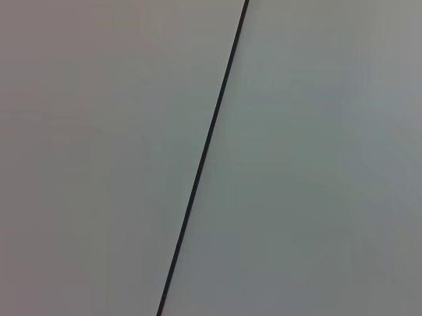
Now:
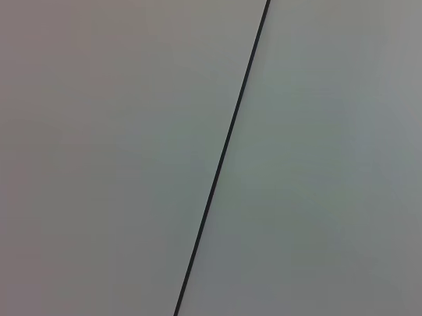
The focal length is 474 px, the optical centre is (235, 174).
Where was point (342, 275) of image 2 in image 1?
[362, 263]
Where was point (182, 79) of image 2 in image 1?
[161, 22]
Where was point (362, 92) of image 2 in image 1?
[384, 39]
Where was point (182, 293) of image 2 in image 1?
[167, 288]
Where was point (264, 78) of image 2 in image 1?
[265, 22]
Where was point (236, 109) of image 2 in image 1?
[230, 60]
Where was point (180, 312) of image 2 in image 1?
[164, 312]
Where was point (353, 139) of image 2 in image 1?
[374, 97]
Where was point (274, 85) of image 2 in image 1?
[277, 30]
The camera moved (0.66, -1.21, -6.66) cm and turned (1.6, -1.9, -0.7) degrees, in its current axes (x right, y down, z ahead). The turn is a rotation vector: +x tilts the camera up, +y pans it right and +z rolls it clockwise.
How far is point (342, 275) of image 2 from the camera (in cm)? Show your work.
Match in image 1: (362, 263)
Lens distortion: small
Without the rotation = (362, 263) rotated by (-1.6, 1.9, 0.7) degrees = (379, 279)
Parallax in x = 379 - 342 = 37 px
Pixels from centre = 379 - 235 = 144 px
Depth = (focal length × move right - pixels from centre × move ahead) / parallax = (474 × 0.66 - 144 × (-6.66)) / 37 = (312.84 - (-959.04)) / 37 = 1271.88 / 37 = 34.4 cm
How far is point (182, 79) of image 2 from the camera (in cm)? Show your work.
Match in image 1: (161, 22)
Lens distortion: small
Without the rotation = (161, 22) rotated by (-1.6, 1.9, 0.7) degrees = (179, 36)
Parallax in y = 36 - 79 = -43 px
Pixels from centre = 36 - 174 = -138 px
Depth = (focal length × move down - pixels from centre × move ahead) / parallax = (474 × (-1.21) - (-138) × (-6.66)) / (-43) = (-573.54 - 919.08) / (-43) = -1492.62 / (-43) = 34.7 cm
